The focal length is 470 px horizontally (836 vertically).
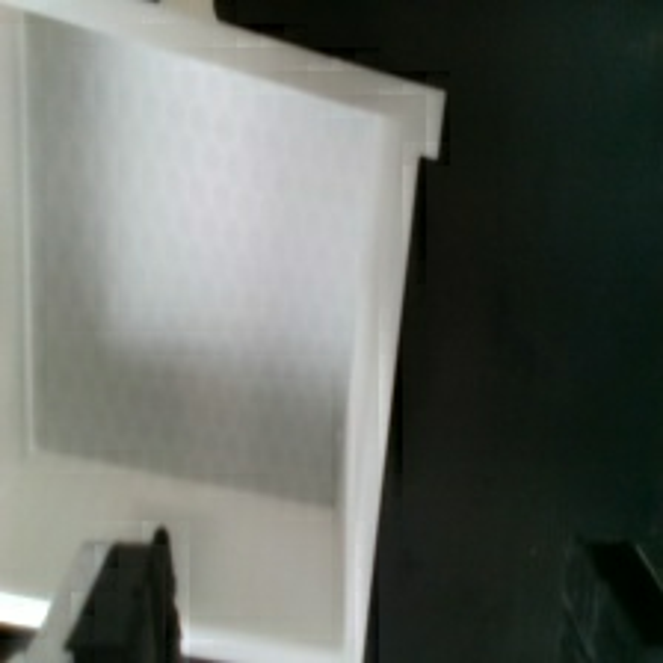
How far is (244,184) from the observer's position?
0.137 metres

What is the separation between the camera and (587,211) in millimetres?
144

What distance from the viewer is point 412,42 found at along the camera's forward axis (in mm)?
134

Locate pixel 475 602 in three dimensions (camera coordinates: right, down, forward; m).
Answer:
(0.049, 0.055, 0.166)

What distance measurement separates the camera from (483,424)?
15.4 cm

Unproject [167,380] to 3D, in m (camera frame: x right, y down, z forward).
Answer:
(-0.052, 0.009, 0.145)

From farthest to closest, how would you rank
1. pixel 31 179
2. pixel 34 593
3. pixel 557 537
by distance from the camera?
pixel 557 537 > pixel 31 179 > pixel 34 593

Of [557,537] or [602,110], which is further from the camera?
[557,537]

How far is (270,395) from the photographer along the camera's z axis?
148 mm

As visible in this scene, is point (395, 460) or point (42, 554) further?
point (395, 460)

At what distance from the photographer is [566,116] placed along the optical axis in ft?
0.457

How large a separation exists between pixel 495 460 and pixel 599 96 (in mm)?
70

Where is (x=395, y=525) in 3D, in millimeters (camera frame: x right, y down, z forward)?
(20, 38, 159)

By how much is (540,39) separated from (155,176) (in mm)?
113

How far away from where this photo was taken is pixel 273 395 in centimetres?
14.8

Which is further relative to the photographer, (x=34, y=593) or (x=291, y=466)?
(x=291, y=466)

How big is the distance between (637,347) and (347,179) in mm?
100

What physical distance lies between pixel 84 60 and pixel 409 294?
3.95 inches

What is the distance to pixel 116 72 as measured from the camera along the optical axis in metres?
0.130

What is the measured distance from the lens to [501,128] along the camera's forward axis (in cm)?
13.9

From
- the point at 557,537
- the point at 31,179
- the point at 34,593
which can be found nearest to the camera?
the point at 34,593

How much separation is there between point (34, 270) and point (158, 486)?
0.166ft

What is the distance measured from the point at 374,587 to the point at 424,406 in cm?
4.1
